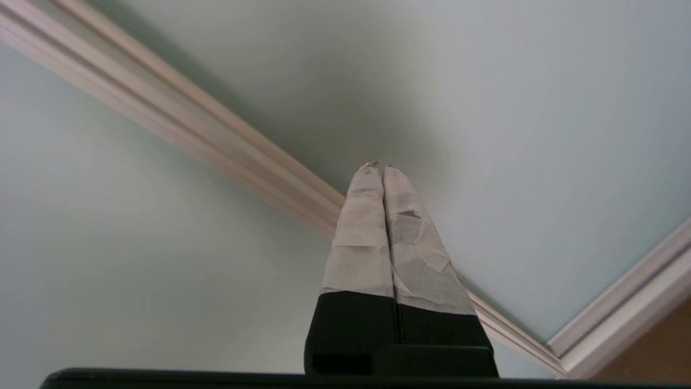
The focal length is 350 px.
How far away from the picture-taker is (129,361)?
1.044ft
